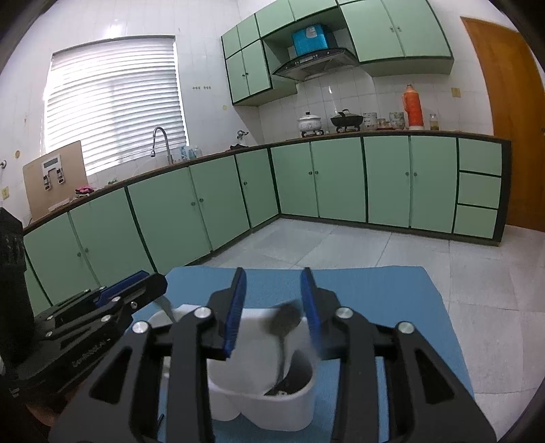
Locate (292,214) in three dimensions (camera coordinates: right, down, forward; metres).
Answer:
(0.191, -0.090, 2.126)

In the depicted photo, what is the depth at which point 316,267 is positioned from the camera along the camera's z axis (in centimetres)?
128.2

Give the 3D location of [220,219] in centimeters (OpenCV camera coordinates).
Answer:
(-43.0, -3.6, 165.2)

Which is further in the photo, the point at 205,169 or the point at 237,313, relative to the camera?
the point at 205,169

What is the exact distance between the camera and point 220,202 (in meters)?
1.64

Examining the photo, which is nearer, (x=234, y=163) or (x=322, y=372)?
(x=322, y=372)

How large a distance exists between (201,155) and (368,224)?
5.602 feet

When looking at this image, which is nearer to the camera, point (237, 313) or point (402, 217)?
point (237, 313)

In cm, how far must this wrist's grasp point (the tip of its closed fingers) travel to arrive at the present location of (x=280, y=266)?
126.7

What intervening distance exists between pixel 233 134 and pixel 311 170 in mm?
1106

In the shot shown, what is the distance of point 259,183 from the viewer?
1.96 m

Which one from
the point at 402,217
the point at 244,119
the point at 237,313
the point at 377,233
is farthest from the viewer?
the point at 244,119

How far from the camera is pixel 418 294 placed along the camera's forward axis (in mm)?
268

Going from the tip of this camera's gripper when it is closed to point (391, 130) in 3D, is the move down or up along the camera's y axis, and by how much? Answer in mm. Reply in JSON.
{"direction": "up", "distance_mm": 685}

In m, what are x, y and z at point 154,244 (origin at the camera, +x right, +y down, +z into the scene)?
(-0.825, 0.145, 1.272)

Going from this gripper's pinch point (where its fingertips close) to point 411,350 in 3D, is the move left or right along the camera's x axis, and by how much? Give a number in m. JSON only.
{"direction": "right", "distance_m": 0.052}

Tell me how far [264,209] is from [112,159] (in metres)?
1.53

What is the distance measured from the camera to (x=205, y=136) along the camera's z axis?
2.01 m

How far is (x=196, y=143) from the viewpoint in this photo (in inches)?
76.78

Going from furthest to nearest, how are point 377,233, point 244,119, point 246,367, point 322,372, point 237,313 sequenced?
point 244,119, point 377,233, point 322,372, point 246,367, point 237,313

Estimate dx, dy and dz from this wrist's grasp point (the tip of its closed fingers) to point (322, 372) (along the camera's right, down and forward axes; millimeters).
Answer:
(57, 140, 68)

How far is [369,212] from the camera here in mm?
1566

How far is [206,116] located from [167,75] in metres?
0.67

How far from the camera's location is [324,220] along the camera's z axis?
1903mm

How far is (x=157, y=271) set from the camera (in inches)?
51.38

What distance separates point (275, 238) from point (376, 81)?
1.78 metres

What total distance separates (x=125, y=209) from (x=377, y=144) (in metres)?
1.77
